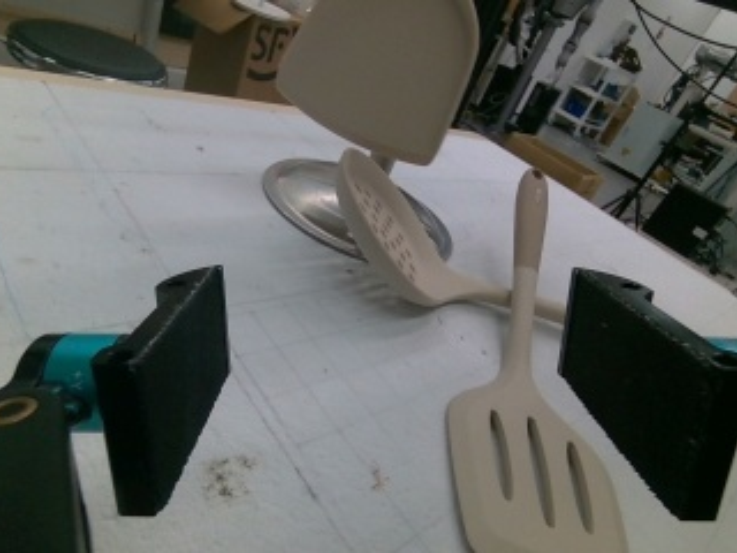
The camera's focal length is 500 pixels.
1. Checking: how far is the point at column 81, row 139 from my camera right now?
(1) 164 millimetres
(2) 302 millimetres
2
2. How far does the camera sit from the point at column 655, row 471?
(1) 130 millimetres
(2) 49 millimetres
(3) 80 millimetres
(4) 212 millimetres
3
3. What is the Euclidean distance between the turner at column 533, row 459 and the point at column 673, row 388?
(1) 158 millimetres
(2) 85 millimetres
1
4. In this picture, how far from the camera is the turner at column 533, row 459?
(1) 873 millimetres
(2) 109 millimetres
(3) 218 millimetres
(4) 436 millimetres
3
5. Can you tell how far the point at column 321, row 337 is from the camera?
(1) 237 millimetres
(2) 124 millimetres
1
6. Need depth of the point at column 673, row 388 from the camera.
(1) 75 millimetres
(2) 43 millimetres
1
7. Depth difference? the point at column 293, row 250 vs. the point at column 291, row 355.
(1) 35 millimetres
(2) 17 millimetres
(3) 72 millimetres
3
